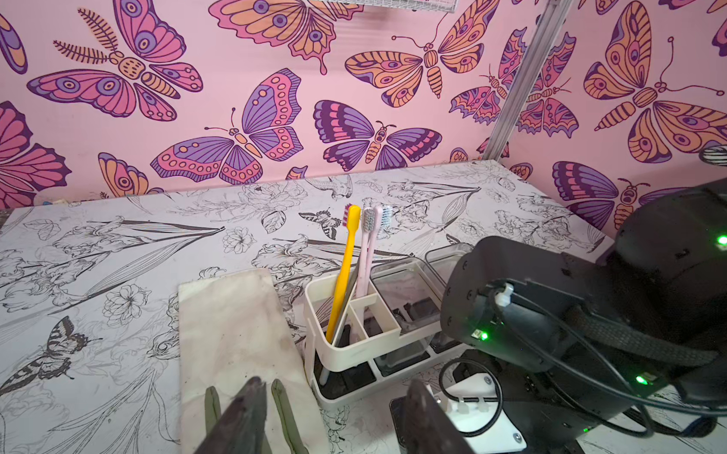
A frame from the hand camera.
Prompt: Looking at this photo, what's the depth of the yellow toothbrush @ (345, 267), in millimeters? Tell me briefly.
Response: Roughly 299mm.

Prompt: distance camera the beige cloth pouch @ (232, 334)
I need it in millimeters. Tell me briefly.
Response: It's roughly 344mm from the lens.

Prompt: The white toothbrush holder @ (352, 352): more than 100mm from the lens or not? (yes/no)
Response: Yes

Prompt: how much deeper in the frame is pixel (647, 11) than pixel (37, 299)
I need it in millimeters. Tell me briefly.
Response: 271mm.

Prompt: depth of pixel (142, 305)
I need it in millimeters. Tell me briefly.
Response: Roughly 359mm.

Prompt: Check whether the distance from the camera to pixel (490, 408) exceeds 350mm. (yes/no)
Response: No

